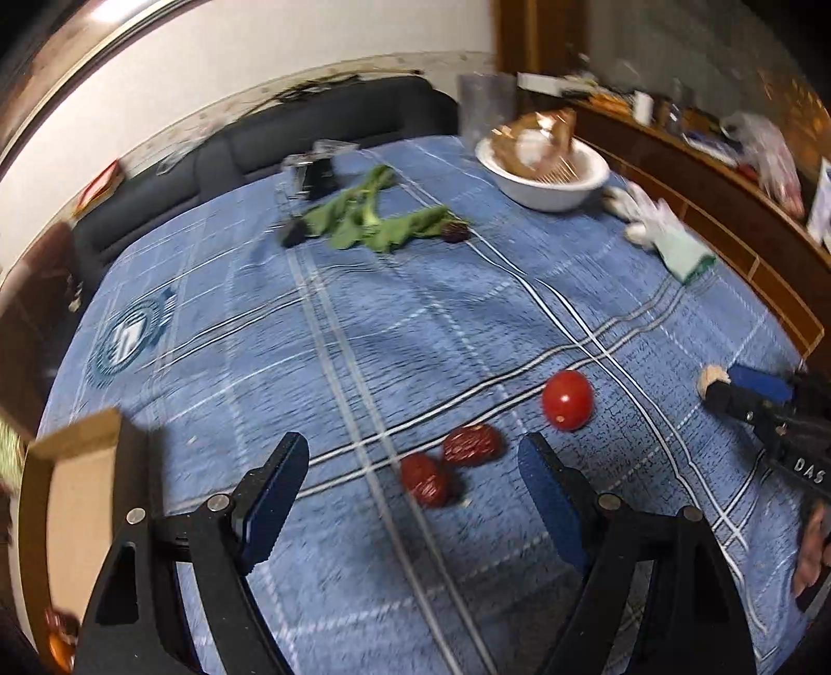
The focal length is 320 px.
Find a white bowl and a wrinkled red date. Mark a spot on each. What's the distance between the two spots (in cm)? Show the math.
White bowl: pixel (546, 198), depth ≈ 27.7 cm
Wrinkled red date: pixel (468, 446), depth ≈ 14.7 cm
Gap across the image ≈ 22.7 cm
Depth gap = 27.7 - 14.7 = 13.0 cm
Distance = √(gap across the image² + depth gap²) = √(22.7² + 13.0²) = 26.2 cm
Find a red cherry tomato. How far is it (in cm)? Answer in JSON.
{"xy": [566, 394], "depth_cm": 14.7}
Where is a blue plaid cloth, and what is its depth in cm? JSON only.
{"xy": [226, 340], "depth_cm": 22.7}
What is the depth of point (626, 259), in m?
0.24
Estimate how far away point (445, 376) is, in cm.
18.5
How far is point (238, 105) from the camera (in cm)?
89.2
